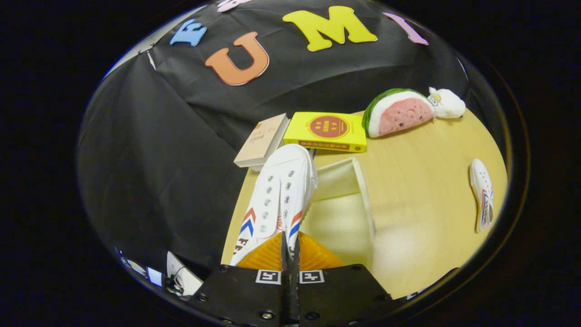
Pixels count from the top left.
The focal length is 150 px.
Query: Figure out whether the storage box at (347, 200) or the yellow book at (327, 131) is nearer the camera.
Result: The storage box
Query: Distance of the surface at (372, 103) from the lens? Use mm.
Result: ~404 mm
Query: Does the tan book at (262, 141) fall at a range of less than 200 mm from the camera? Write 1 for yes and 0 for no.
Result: 0
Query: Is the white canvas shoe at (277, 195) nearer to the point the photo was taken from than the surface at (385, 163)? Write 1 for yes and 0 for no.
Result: 1
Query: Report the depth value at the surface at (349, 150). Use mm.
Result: ~444 mm
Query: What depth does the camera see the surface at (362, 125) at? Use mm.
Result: ~451 mm
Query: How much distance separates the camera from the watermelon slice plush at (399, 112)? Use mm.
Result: ~339 mm
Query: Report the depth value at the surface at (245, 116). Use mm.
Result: ~755 mm
